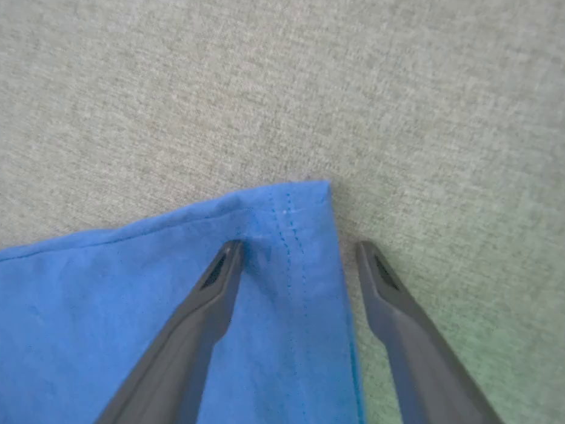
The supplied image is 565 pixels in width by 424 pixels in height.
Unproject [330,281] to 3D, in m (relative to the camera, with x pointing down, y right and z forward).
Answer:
(0.022, 0.015, 0.095)

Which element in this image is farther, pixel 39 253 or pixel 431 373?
pixel 39 253

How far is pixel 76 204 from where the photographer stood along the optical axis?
11.9cm

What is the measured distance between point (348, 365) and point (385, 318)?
0.030 metres

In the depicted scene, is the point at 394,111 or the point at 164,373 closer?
the point at 164,373

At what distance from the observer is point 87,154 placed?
11.6 centimetres

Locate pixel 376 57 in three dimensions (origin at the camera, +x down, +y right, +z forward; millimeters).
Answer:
(-48, 29, 91)

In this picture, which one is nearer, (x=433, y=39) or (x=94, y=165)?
(x=433, y=39)

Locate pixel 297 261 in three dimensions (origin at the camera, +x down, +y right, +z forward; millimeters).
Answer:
(16, 5, 96)

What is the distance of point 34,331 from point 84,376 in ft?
0.098

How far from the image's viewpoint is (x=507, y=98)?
82mm

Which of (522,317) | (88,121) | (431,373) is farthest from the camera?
(88,121)

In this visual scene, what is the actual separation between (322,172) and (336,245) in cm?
2.4

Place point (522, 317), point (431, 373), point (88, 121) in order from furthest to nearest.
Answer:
point (88, 121) → point (522, 317) → point (431, 373)

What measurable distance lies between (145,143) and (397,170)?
0.088m

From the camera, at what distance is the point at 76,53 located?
0.379ft

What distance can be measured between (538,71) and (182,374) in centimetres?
12.2

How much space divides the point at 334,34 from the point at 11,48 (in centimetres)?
13.1

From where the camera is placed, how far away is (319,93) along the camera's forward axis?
9.5cm

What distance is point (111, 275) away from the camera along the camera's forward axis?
0.116 metres

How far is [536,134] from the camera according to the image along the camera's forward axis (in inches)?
3.18

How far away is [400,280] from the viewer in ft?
0.275

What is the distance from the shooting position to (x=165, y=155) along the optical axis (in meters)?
0.108
